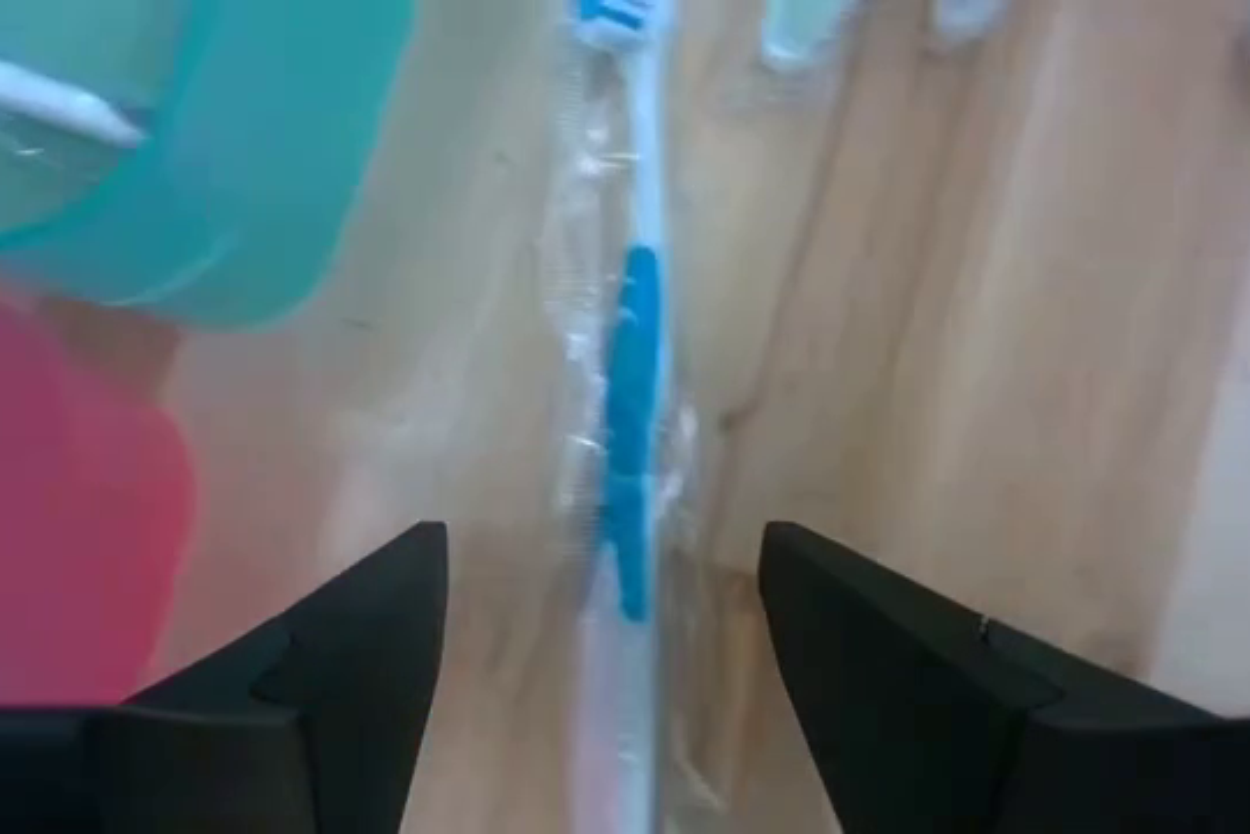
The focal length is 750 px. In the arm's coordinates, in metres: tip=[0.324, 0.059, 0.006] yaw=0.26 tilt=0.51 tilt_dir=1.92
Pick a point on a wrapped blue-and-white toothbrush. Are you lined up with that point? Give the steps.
Wrapped blue-and-white toothbrush: pixel (626, 394)
Where the gripper would land: (614, 553)
Offset right in the image ~ 0.003 m
Offset up in the image ~ 0.026 m
Image right, in the arm's axes = (cos(yaw), sin(yaw)) = (cos(0.26), sin(0.26)) = (0.966, 0.257)
Image up, in the arm's axes = (-sin(yaw), cos(yaw)) = (-0.257, 0.966)
Move = offset right * image right + offset up * image up = 0.003 * (0.966, 0.257) + 0.026 * (-0.257, 0.966) = (-0.004, 0.026) m
Goal = tip + move = (0.324, 0.059) + (-0.004, 0.026) = (0.320, 0.085) m
Length of the move = sqrt((-0.004)**2 + 0.026**2) = 0.026 m
Lined up (within 0.02 m)? 0.026 >= 0.02, so no
